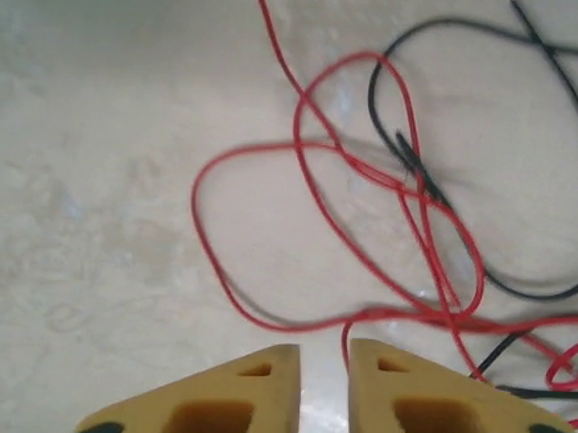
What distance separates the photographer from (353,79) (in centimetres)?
28.1

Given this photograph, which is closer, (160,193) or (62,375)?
(160,193)

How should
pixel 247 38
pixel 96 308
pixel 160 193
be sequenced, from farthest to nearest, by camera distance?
pixel 96 308 → pixel 160 193 → pixel 247 38

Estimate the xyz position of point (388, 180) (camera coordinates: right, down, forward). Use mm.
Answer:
(52, -19, 269)

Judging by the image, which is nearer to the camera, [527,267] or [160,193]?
[527,267]

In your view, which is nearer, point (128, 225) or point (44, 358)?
point (128, 225)

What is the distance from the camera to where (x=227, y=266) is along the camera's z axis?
1.051 ft

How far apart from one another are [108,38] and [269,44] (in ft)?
0.46

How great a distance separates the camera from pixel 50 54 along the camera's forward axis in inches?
16.05

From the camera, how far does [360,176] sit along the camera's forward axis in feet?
0.91

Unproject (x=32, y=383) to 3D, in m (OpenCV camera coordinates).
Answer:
(-0.189, 0.123, 0.406)

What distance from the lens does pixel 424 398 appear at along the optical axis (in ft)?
0.24

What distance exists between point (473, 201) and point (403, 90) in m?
0.07

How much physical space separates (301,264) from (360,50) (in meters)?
0.12

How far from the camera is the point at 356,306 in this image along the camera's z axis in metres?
0.28

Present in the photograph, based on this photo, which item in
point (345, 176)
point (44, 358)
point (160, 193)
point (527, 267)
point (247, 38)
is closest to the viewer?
point (527, 267)

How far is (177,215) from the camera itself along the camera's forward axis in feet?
1.12

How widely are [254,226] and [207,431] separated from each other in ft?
0.77

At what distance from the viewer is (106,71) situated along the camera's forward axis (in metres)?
0.38

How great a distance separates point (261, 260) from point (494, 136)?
0.15 m

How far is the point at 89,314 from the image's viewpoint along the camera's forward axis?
0.38 m

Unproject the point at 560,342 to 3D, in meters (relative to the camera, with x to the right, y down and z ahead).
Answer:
(0.122, 0.057, 0.229)

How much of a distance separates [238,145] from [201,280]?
0.284 ft
